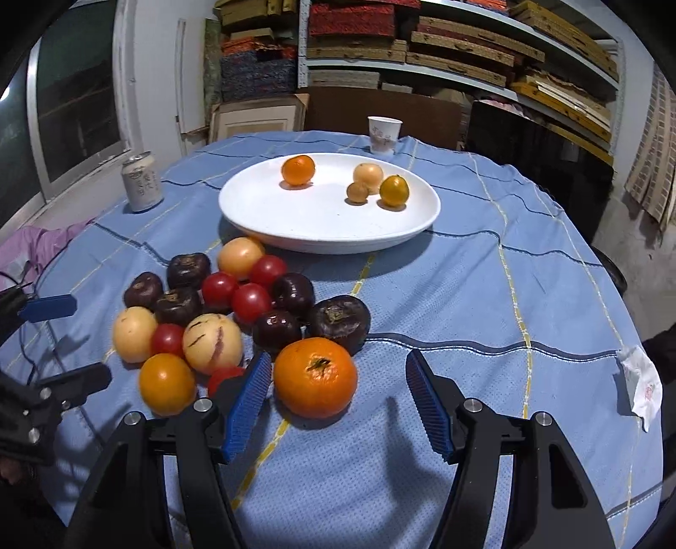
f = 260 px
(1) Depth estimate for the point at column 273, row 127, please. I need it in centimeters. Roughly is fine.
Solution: The point at column 273, row 127 sits about 123 centimeters away.
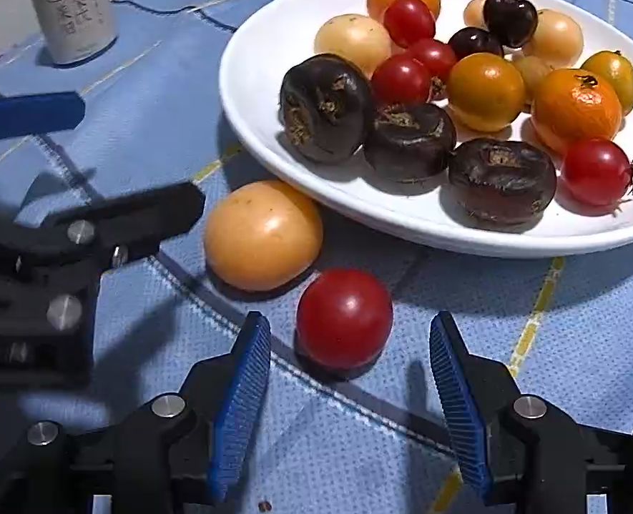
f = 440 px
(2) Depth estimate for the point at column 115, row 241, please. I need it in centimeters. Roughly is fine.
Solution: The point at column 115, row 241 sits about 10 centimeters away.
